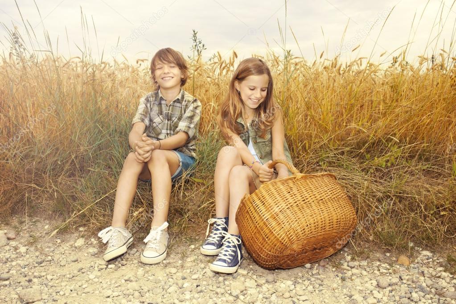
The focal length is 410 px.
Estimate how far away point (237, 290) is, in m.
2.188
